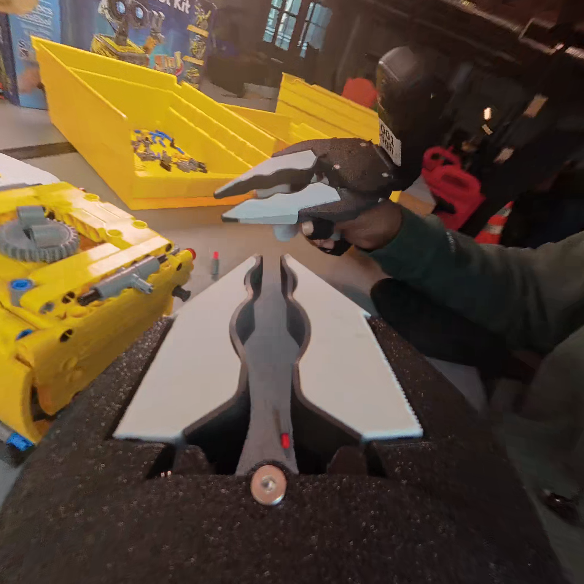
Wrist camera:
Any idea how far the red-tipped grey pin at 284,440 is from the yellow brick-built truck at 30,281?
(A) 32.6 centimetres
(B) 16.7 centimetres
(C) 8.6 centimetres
B
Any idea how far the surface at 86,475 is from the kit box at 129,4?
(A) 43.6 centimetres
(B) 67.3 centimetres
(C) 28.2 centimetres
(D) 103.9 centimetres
B
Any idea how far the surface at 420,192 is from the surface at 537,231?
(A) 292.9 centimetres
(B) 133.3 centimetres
A
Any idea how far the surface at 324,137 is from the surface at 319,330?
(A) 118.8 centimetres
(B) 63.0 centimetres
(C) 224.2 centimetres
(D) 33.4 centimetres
B
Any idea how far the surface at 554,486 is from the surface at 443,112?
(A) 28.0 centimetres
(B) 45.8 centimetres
A
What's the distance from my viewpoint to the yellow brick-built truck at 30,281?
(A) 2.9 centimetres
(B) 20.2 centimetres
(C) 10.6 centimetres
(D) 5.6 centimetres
C
